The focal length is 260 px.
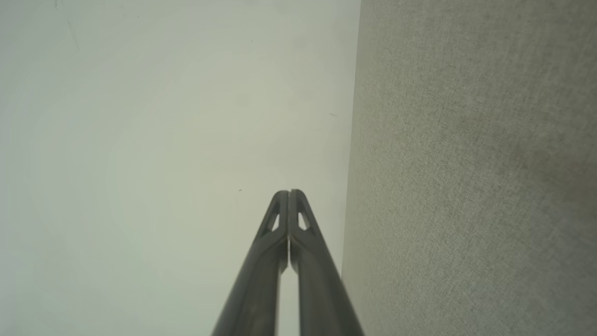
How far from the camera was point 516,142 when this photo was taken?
131 millimetres

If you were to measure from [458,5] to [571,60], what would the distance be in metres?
0.09

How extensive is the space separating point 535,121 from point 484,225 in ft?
0.23

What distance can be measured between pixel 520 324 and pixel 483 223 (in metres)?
0.06

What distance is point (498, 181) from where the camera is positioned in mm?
144

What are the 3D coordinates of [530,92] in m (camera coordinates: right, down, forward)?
(0.113, -0.037, 0.120)

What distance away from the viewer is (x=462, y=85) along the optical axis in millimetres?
165

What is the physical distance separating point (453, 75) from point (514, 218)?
0.10 m

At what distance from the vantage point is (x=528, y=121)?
0.402 feet

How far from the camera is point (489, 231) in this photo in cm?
15.3

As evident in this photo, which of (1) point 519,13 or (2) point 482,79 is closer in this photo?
(1) point 519,13

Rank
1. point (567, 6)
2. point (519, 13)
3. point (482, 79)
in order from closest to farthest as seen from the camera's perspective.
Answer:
point (567, 6)
point (519, 13)
point (482, 79)

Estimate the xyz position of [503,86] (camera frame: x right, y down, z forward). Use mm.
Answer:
(112, -44, 135)

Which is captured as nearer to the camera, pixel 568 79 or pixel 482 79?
pixel 568 79

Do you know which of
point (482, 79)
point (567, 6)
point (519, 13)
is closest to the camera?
point (567, 6)

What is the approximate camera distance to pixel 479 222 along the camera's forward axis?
0.525 ft

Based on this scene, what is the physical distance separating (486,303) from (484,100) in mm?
128

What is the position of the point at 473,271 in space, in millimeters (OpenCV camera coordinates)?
(118, 69, 167)

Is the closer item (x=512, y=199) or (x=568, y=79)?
(x=568, y=79)

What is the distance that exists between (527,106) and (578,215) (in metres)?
0.06

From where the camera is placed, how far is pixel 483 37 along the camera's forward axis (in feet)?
0.48

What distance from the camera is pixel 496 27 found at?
0.14m

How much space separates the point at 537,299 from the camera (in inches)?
4.91
